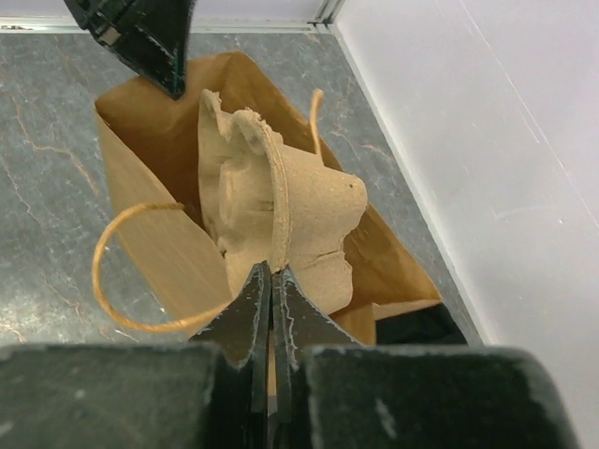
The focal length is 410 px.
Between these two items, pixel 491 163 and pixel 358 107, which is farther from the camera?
pixel 358 107

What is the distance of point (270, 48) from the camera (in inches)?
30.90

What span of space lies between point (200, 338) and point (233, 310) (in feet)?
0.057

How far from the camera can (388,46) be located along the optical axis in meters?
0.792

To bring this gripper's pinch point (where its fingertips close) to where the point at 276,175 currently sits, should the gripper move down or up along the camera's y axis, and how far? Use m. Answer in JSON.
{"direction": "up", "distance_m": 0.034}

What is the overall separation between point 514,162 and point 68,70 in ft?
2.289

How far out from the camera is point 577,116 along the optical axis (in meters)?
0.553

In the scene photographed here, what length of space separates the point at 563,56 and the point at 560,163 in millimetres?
141

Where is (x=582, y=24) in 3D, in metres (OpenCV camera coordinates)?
(0.357, -0.253, 0.529)

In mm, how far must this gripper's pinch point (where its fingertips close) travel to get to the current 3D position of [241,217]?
47

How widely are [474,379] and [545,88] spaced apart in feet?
2.190

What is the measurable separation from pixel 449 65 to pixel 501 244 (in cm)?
31.1

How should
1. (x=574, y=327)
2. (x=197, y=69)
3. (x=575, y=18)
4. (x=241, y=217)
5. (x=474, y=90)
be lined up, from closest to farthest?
(x=241, y=217) → (x=197, y=69) → (x=575, y=18) → (x=574, y=327) → (x=474, y=90)

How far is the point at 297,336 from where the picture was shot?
0.081 m

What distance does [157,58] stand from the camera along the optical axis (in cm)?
27.8

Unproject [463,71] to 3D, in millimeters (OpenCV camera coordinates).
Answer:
(267, -250, 673)

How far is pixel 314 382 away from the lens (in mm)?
34

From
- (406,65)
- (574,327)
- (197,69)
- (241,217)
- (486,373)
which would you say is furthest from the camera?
(406,65)

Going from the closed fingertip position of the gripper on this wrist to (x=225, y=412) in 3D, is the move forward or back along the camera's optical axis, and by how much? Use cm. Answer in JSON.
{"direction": "back", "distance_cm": 10.7}

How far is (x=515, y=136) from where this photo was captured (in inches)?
24.59

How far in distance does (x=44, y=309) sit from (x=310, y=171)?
1.505 feet

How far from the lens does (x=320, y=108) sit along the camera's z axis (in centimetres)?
77.1

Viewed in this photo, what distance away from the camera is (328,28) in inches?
35.03

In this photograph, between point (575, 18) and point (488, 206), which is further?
point (488, 206)

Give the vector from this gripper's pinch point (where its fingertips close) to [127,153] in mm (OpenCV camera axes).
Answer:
(-107, -65, 120)

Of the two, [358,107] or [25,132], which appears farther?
[358,107]

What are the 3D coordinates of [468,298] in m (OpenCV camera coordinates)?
(0.298, 0.132, 0.731)
